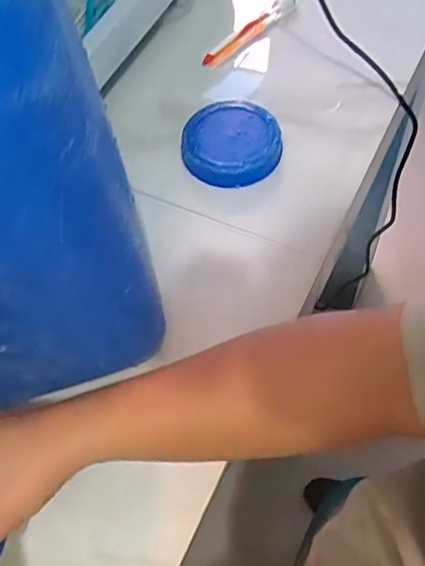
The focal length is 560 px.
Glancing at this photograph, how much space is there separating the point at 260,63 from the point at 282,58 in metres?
0.035

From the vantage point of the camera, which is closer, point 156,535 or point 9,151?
point 9,151

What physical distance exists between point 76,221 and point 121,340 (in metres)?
0.167

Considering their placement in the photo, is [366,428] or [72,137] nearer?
[72,137]

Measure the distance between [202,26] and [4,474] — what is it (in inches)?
35.84

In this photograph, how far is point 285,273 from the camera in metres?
0.619

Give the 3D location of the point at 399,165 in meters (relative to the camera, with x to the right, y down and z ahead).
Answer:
(0.261, -0.163, 0.776)

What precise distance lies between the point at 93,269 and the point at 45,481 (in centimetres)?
14.5

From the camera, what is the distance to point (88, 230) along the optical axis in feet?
1.192

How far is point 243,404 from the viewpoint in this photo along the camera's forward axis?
0.362 meters

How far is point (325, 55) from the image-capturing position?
0.773 m

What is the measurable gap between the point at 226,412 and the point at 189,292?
272 mm

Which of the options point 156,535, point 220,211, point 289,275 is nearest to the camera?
point 156,535

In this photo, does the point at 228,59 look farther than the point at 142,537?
Yes

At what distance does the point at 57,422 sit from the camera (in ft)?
1.167

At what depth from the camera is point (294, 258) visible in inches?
24.39

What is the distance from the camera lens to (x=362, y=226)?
867 millimetres

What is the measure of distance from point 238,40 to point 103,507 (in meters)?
0.655

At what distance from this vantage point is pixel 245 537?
1.325m

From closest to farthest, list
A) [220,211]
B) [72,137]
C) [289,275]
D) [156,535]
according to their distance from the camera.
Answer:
[72,137]
[156,535]
[289,275]
[220,211]

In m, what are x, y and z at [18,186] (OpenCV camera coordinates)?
(-0.103, -0.051, 0.297)

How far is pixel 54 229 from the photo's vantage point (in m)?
0.338

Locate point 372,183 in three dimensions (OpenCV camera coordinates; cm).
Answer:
(23.0, -14.3, 79.9)
